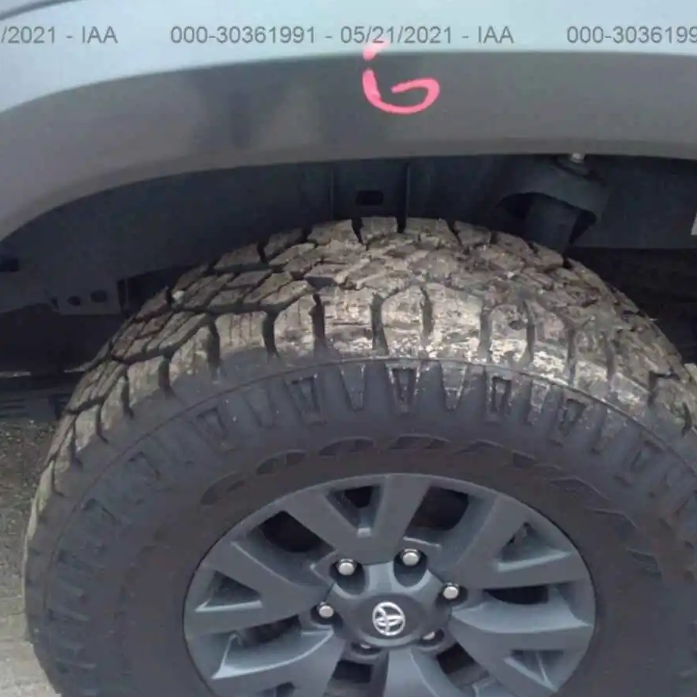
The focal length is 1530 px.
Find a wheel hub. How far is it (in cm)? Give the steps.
Pixel: (390, 613)
Edge pixels: (183, 629), (593, 602)
Apparent size = √((593 − 183)² + (629 − 602)²) = 411 px
Actual size ≈ 44.4 cm
Distance from the camera = focal length × actual size / apparent size = 1530 × 44.4 / 411 = 165.3 cm
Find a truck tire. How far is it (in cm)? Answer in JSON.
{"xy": [385, 532], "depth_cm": 157.2}
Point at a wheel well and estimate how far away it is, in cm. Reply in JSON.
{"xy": [490, 192], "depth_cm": 156.8}
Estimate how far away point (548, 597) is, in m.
1.670
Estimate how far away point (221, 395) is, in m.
1.477
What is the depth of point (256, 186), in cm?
154.7
